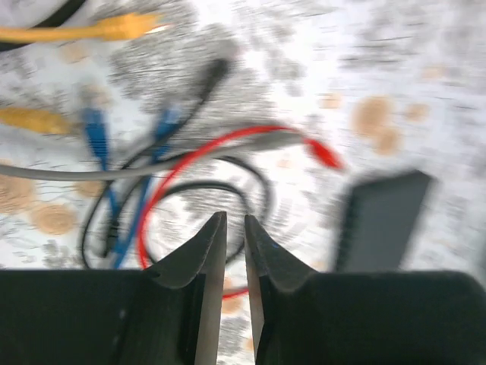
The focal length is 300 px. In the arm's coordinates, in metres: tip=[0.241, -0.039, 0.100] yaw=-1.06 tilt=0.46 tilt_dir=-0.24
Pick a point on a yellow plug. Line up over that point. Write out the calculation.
Yellow plug: pixel (36, 121)
Spot straight below the gripper: (195, 147)
Offset right in the image ~ -0.097 m
Offset up in the image ~ 0.033 m
Image right, in the arm's axes = (cos(yaw), sin(yaw)) = (cos(-1.06), sin(-1.06)) = (0.489, -0.872)
Image up, in the arm's axes = (-sin(yaw), cos(yaw)) = (0.872, 0.489)
Move = offset right * image right + offset up * image up = -0.097 * (0.489, -0.872) + 0.033 * (0.872, 0.489) = (-0.019, 0.101) m
New position = tip + move = (0.241, -0.039) + (-0.019, 0.101) = (0.222, 0.062) m
Distance to move = sqrt((-0.019)**2 + 0.101**2) = 0.103 m
Lined up to begin with (within 0.02 m)? 0.103 >= 0.02, so no
